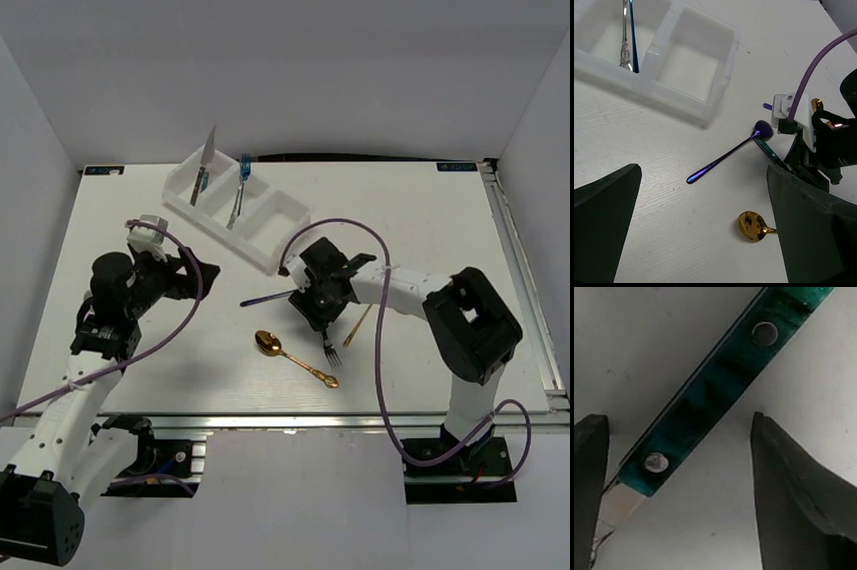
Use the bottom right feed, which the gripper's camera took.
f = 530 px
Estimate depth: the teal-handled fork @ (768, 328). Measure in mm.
124 mm
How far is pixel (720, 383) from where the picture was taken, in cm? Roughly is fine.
13 cm
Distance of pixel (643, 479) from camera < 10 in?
yes
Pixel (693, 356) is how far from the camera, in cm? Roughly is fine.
14 cm
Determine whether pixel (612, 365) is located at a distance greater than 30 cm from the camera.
no
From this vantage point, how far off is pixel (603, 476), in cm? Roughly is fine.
14 cm
